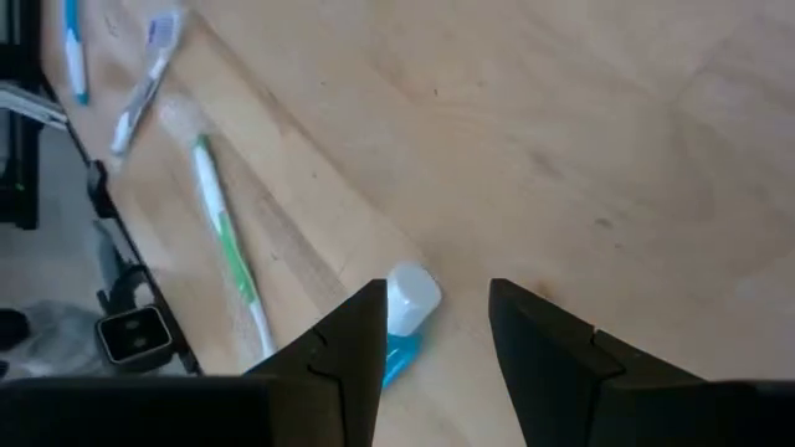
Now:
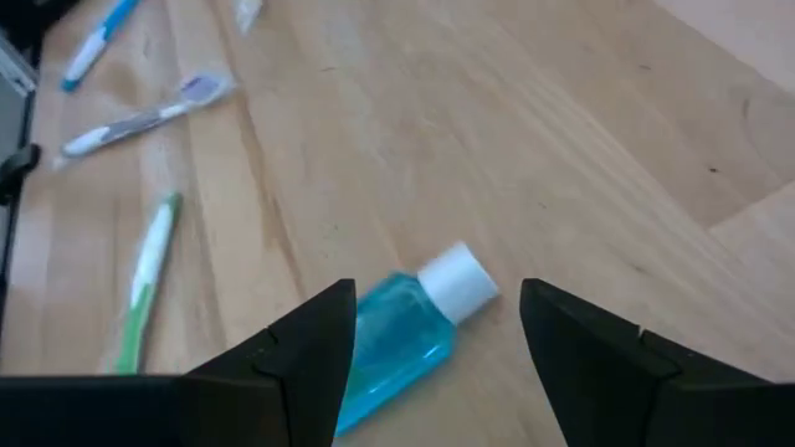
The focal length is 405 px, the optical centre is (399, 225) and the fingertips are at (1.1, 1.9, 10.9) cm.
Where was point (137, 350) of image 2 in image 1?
[241, 260]
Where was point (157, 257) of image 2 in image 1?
[215, 189]
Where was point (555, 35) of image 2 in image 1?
out of view
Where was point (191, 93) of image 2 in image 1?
[158, 39]
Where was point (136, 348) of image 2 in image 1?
[239, 259]
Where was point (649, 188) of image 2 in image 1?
out of view
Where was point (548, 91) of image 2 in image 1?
out of view
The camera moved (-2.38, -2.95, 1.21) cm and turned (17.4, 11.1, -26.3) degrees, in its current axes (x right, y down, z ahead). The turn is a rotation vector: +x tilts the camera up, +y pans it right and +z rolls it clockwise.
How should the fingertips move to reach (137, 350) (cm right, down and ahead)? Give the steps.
Same point in image 1: (241, 260)
Lens distortion: small
With the camera's turn undone = (241, 260) rotated by (-17.4, -11.1, 26.3) degrees = (104, 289)
Shift in y = 289 - 350 = -61 px
Pixels from centre = 289 - 225 = 64 px
Depth = (focal length × move down - pixels from centre × move ahead) / shift = (405 × (-2.95) - 64 × 1.21) / (-61) = (-1194.75 - 77.44) / (-61) = -1272.19 / (-61) = 20.9 cm
Right of the camera ≈ -13.7 cm
Down from the camera ≈ 6.5 cm
Offset = (right, down, depth) - fingertips = (-13.7, 6.5, 20.9) - (1.1, 1.9, 10.9) = (-14.8, 4.6, 10.0) cm
Between the fingers? no
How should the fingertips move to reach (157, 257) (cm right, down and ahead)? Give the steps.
Same point in image 1: (215, 189)
Lens distortion: small
With the camera's turn undone = (215, 189) rotated by (-17.4, -11.1, 26.3) degrees = (127, 206)
Shift in y = 206 - 257 = -51 px
Pixels from centre = 206 - 225 = -19 px
Depth = (focal length × move down - pixels from centre × move ahead) / shift = (405 × (-2.95) - (-19) × 1.21) / (-51) = (-1194.75 - (-22.99)) / (-51) = -1171.76 / (-51) = 23.0 cm
Right of the camera = (x - centre x) × depth / focal length = (157 - 399) × 23.0 / 405 = -13.7 cm
Down from the camera = (y - centre y) × depth / focal length = (257 - 225) × 23.0 / 405 = 1.8 cm
Offset = (right, down, depth) - fingertips = (-13.7, 1.8, 23.0) - (1.1, 1.9, 10.9) = (-14.8, -0.1, 12.1) cm
Between the fingers? no
